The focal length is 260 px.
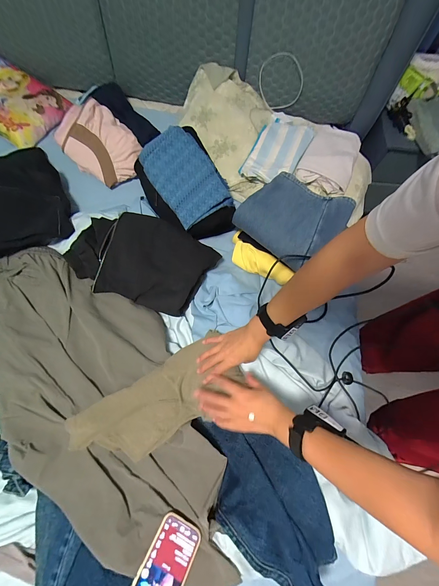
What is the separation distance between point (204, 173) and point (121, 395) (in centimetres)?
59.4

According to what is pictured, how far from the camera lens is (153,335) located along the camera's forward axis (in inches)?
24.54

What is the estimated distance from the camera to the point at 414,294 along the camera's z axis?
30.77 inches

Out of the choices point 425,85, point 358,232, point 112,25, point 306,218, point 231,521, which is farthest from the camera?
point 425,85

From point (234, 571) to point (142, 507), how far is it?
20.3 centimetres

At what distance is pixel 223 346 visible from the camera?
55.3cm

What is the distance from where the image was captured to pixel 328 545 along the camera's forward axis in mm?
456

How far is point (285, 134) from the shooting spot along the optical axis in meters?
0.824

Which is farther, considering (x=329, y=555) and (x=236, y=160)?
(x=236, y=160)

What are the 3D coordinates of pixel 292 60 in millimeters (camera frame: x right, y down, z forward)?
(228, -728, 807)

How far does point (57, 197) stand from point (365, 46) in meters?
1.040

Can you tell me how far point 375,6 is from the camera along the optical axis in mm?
750

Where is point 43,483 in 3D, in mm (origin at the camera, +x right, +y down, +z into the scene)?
(-332, 359, 488)

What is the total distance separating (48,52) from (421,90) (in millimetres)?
1299

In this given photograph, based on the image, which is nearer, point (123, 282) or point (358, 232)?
point (358, 232)

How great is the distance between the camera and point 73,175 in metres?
0.825

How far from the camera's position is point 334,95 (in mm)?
921

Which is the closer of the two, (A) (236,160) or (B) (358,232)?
(B) (358,232)

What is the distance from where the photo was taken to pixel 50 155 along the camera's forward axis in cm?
84.9

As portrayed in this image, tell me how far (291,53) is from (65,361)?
108.6 centimetres

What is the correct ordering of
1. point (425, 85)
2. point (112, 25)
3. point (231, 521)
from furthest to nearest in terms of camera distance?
point (425, 85) → point (112, 25) → point (231, 521)

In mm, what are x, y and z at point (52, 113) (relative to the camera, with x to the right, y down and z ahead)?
(-565, -605, 871)

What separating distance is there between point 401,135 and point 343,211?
63.5 cm
